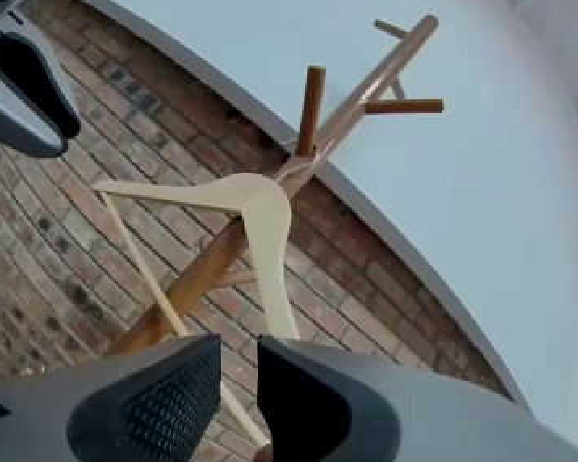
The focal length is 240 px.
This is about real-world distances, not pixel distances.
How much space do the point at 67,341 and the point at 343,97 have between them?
867mm

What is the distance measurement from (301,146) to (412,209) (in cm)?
37.6

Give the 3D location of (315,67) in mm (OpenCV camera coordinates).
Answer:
(28, -144, 191)

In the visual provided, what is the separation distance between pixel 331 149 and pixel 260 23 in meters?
0.430

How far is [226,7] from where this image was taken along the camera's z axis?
0.424 metres

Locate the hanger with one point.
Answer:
(257, 217)

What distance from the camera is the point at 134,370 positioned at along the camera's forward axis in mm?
64

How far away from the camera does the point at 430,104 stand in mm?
247

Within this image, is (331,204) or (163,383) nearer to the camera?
(163,383)

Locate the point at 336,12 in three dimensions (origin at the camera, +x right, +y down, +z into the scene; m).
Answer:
(0.146, -0.560, 0.498)

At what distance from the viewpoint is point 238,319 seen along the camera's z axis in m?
0.547

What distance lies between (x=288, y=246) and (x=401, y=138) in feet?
1.181

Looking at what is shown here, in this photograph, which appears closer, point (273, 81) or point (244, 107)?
point (273, 81)

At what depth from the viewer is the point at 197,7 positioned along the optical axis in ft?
1.331

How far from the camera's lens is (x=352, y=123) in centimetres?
27.5

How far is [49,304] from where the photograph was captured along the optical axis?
417mm

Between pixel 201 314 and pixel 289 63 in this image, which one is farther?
pixel 201 314

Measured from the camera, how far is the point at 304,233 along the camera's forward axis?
0.595m
